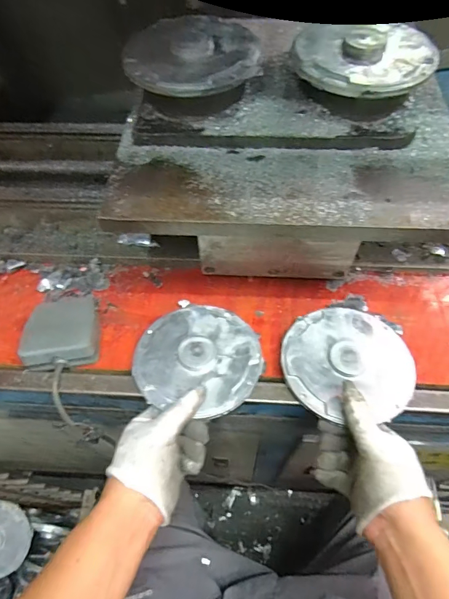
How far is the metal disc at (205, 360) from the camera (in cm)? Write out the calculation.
Edges: (131, 361), (264, 361)
Actual span ≈ 14.9 cm
Apparent span = 264 − 131 = 133 px
Focal length ≈ 400 px
Depth = focal length × actual span ÷ apparent span = 400 × 14.9 ÷ 133 = 44.8 cm
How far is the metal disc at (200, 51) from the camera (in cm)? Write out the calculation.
Edges: (121, 56), (261, 56)
Actual span ≈ 14.3 cm
Apparent span = 261 − 121 = 140 px
Depth = focal length × actual span ÷ apparent span = 400 × 14.3 ÷ 140 = 40.9 cm
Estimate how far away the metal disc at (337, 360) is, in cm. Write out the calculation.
Edges: (281, 364), (415, 365)
Actual span ≈ 14.8 cm
Apparent span = √((415 − 281)² + (365 − 364)²) = 134 px
Depth = focal length × actual span ÷ apparent span = 400 × 14.8 ÷ 134 = 44.2 cm
